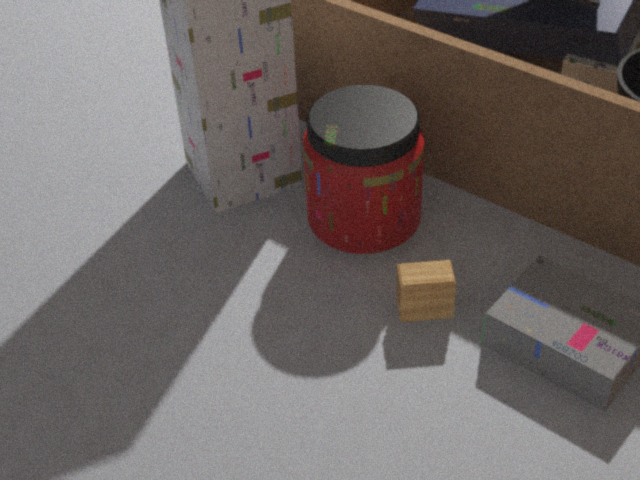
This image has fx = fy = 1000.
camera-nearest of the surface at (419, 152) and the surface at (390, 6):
The surface at (419, 152).
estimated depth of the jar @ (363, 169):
64.6 cm.
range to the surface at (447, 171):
74.6 cm.
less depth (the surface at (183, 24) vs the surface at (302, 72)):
The surface at (183, 24).
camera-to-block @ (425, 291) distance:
63.3 cm.
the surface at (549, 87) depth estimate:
64.2 cm.
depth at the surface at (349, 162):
64.2 cm.
